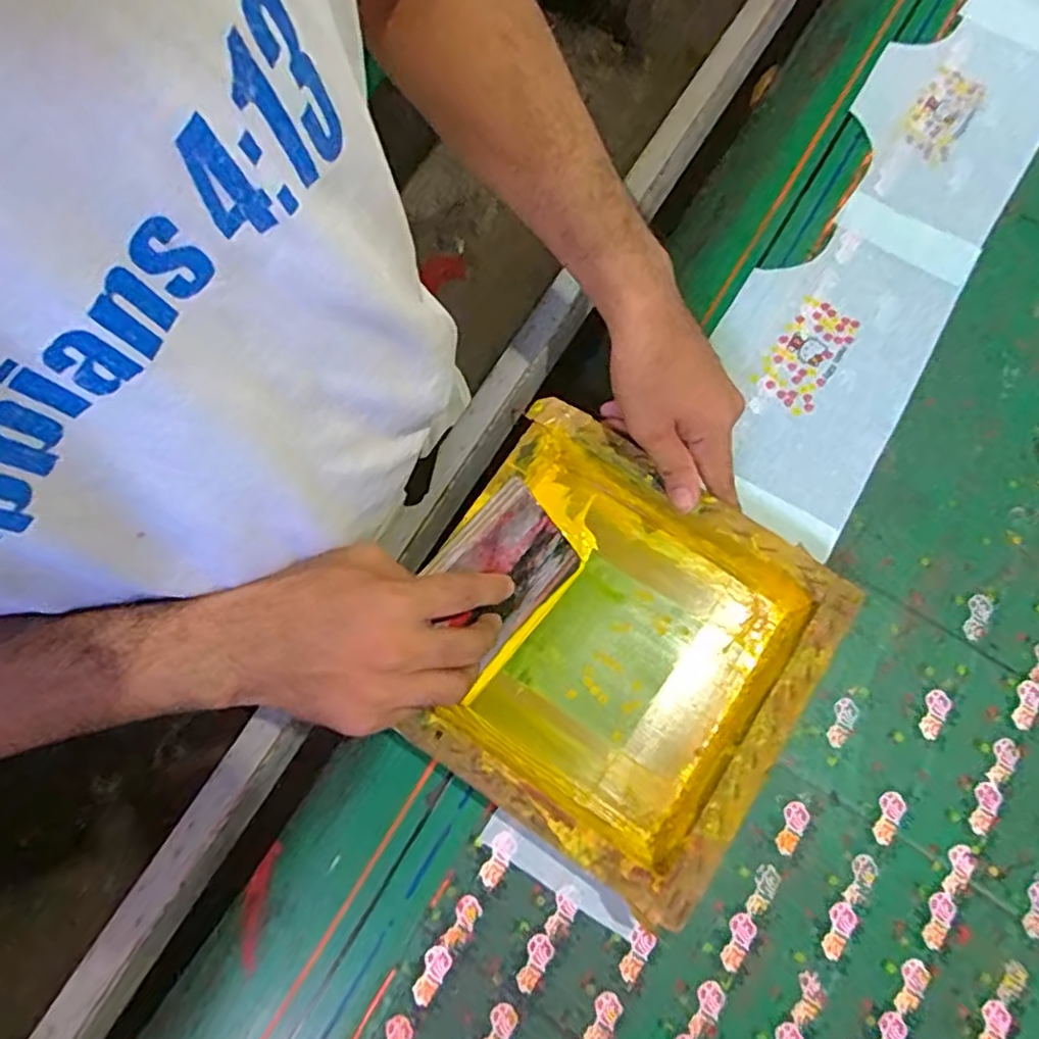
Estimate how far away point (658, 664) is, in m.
0.418
